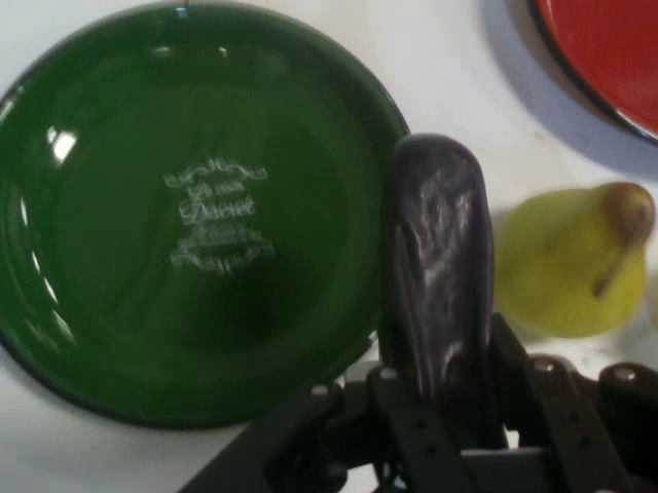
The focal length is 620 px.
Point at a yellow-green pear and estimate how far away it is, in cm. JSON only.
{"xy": [565, 262], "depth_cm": 27.6}
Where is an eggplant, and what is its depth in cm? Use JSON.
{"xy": [437, 267], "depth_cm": 16.6}
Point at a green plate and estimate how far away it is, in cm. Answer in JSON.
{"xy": [135, 309], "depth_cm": 31.3}
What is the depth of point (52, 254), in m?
0.314
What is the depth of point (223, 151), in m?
0.337
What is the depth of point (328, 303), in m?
0.321
